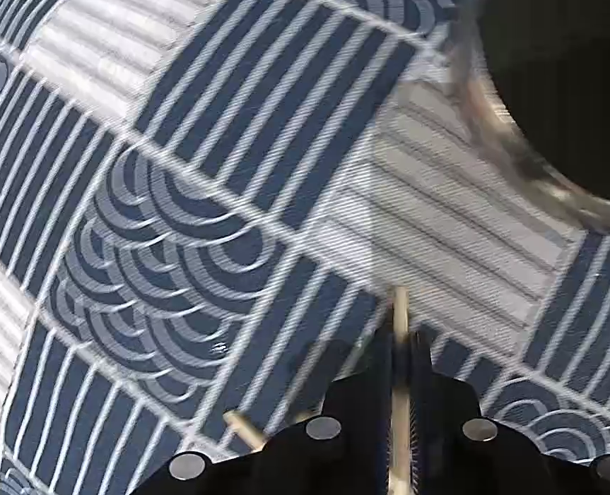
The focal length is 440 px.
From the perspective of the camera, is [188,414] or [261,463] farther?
[188,414]

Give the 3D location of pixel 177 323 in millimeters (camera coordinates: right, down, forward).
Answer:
(-36, 21, 117)

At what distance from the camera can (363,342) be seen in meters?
0.111

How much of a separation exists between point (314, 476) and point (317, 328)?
0.048 metres

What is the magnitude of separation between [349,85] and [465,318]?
0.233 ft

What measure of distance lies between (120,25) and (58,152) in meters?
0.046

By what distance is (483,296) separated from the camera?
0.351 feet

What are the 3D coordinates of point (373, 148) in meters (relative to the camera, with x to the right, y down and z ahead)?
(0.018, -0.026, 0.112)

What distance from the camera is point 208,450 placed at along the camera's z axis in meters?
0.116

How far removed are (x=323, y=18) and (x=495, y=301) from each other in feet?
0.309

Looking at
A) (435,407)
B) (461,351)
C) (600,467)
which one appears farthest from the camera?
(461,351)

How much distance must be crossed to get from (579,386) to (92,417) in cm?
15.0

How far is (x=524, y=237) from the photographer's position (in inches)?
4.17

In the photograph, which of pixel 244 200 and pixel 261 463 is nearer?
pixel 261 463

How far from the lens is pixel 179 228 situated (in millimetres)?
118

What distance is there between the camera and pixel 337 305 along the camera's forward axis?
11.2 cm

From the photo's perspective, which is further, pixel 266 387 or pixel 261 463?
pixel 266 387

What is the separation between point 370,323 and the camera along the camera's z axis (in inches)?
4.38

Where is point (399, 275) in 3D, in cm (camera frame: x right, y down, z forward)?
(2.4, 0.7, 11.0)

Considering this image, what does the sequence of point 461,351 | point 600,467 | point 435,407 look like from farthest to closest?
point 461,351 > point 435,407 > point 600,467

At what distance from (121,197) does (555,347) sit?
0.132m

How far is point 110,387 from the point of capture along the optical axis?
0.120 metres

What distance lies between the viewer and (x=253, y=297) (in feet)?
0.376
